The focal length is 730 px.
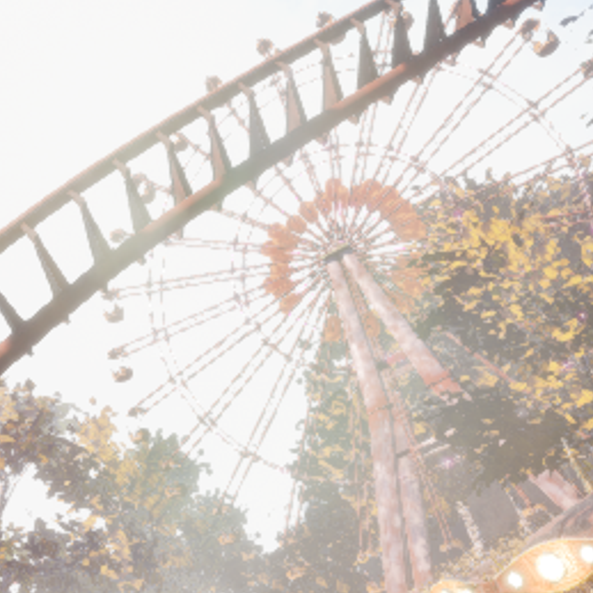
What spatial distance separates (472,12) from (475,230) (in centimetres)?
2138

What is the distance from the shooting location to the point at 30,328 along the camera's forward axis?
10418 mm

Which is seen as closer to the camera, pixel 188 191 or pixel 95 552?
pixel 188 191

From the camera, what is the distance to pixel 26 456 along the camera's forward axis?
6283 centimetres

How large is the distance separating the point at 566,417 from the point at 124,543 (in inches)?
2105

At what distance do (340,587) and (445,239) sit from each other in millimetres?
36925

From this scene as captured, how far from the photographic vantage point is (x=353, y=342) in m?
52.2

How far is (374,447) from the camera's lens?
49.3 metres

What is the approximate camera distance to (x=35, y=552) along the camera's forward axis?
54.5m

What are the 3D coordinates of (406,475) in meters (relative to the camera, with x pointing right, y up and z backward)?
(7.13, -12.43, -54.47)

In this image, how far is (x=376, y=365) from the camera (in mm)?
51927

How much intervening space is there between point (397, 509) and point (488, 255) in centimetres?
1902

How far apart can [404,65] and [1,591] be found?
166 feet

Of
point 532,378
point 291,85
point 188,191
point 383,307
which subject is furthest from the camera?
point 383,307

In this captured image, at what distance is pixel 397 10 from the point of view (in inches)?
552

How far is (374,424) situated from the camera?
49.8m

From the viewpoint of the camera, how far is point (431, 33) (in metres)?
15.0

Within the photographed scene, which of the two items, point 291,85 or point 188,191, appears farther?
point 291,85

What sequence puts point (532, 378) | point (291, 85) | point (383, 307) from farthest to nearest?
point (383, 307), point (532, 378), point (291, 85)

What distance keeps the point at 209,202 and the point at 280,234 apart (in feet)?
152

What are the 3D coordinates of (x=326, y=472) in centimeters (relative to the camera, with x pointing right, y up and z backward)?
(189, -1469, -6384)

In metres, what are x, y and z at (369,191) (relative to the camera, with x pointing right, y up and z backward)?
(5.00, 8.06, -56.76)
